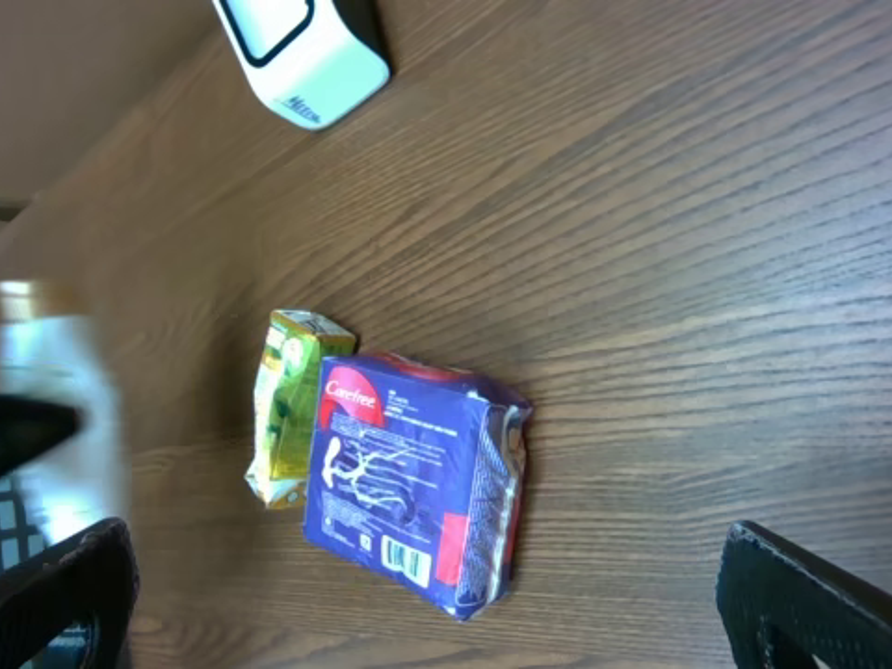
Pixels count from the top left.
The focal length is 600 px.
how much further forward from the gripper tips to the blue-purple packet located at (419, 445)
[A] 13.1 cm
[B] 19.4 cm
B
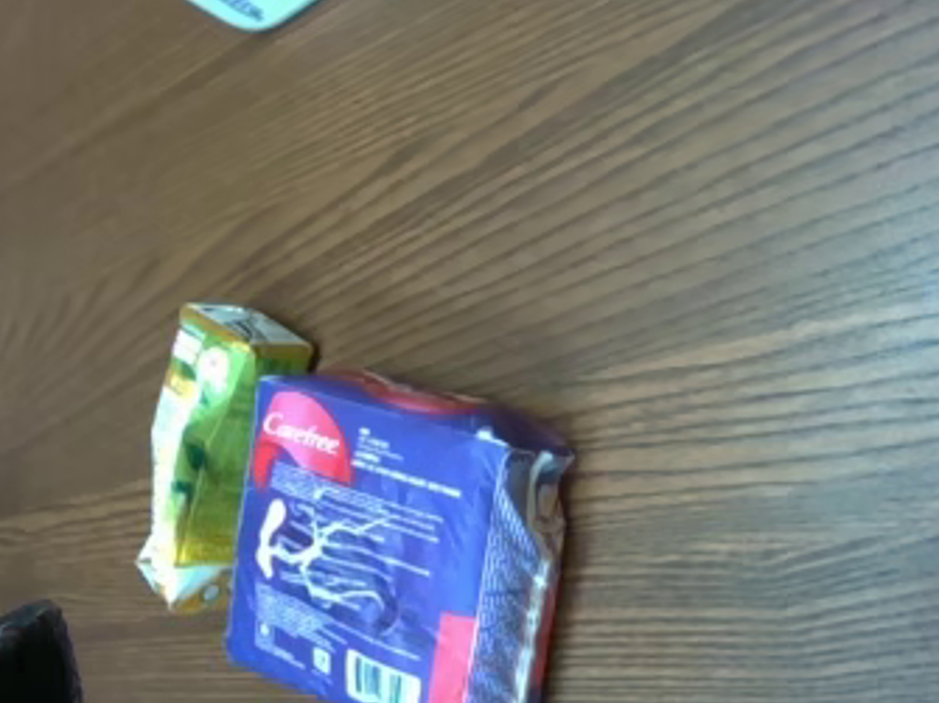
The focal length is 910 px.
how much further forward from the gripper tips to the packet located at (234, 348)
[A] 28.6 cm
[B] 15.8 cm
A
